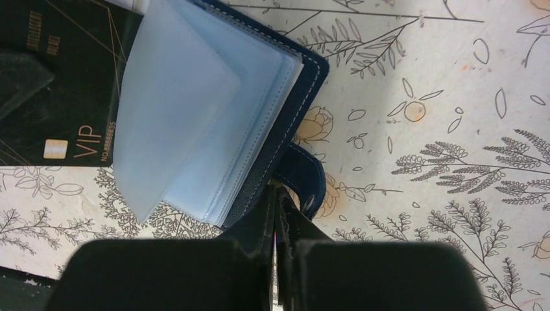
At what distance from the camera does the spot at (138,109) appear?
The spot at (138,109) has a depth from the camera of 5.4 inches.

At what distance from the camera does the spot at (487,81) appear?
The spot at (487,81) has a depth from the camera of 4.6 inches.

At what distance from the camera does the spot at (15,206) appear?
The spot at (15,206) has a depth from the camera of 7.4 inches.

